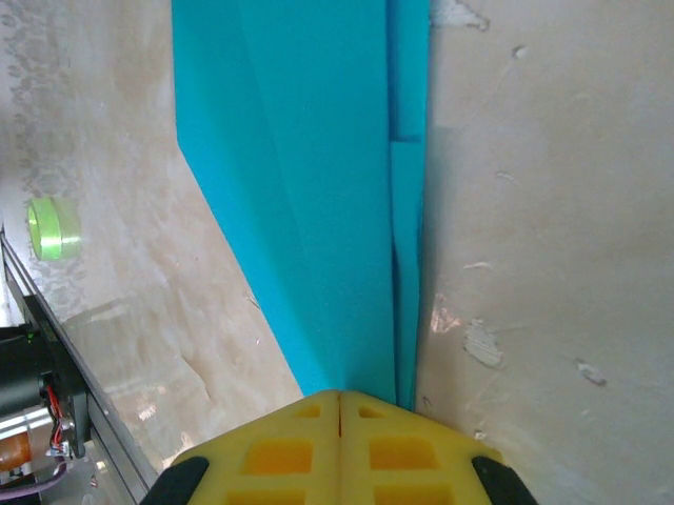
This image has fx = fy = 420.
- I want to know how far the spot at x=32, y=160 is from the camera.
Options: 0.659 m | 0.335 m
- 0.335 m
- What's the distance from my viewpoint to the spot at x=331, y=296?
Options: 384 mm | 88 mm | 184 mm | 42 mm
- 88 mm
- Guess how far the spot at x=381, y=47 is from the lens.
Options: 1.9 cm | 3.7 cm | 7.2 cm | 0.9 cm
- 7.2 cm
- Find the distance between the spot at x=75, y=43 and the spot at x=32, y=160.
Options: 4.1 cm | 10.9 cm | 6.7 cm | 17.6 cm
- 17.6 cm
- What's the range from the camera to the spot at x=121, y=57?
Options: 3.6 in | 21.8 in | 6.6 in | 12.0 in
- 6.6 in
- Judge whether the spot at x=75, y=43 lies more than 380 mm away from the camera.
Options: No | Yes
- No
